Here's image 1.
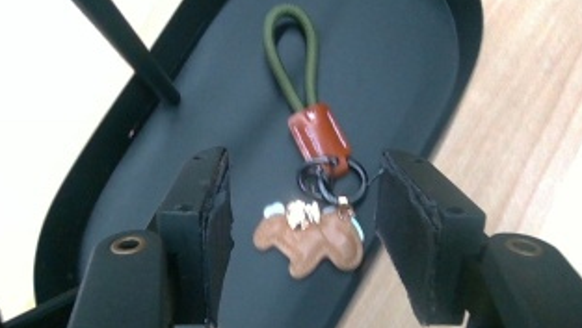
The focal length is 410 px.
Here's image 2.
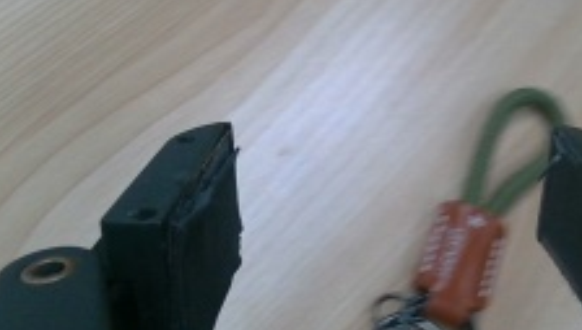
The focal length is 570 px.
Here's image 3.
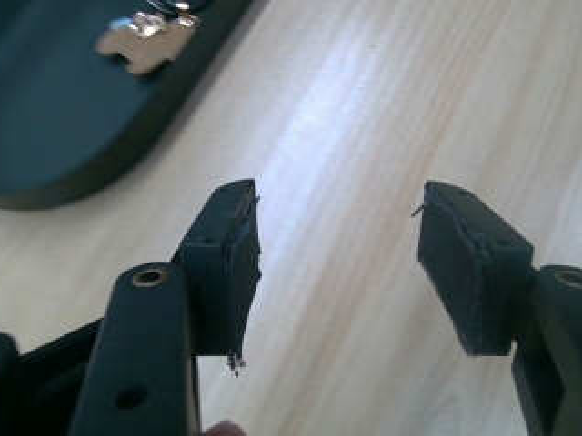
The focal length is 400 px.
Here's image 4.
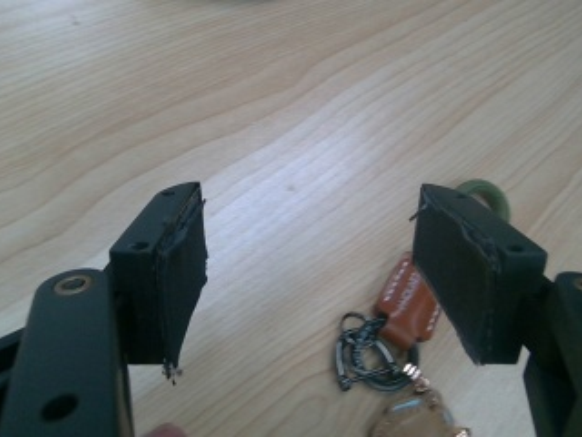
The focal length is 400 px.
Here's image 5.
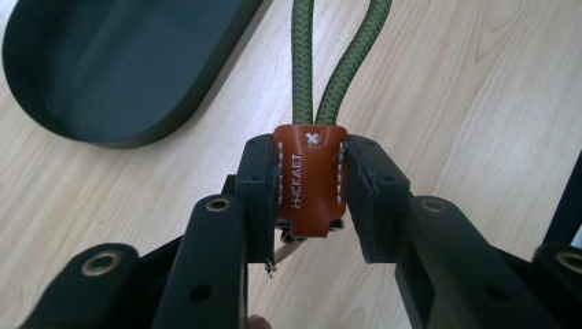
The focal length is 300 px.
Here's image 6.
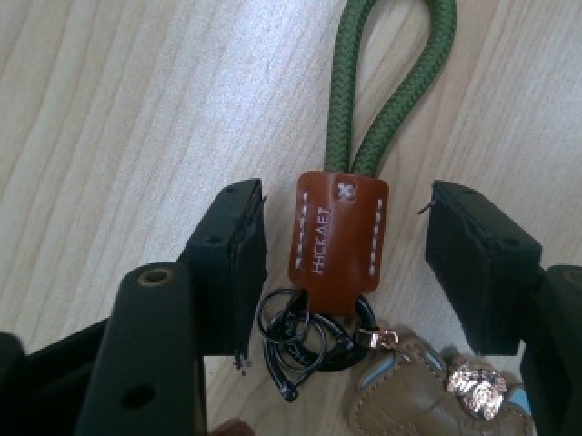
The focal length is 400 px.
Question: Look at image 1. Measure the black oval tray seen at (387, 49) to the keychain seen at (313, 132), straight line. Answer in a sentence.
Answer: It comes to 7.0 cm.

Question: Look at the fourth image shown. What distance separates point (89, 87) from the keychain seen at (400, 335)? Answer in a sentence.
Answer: The distance is about 17.9 cm.

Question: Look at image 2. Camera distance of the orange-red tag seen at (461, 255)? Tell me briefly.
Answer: 18.4 cm, roughly.

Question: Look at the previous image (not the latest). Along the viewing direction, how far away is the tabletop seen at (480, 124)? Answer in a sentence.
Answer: The camera is 23.6 cm from the tabletop seen at (480, 124).

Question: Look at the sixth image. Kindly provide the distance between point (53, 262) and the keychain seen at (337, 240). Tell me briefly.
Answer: Around 8.8 cm, point to point.

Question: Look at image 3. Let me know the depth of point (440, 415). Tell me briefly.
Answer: Looks like 17.3 cm.

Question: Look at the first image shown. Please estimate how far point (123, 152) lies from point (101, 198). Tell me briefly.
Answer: 3.0 cm

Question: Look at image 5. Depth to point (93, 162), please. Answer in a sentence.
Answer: I'd say 24.2 cm.

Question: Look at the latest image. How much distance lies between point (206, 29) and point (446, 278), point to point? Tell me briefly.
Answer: About 9.9 cm apart.

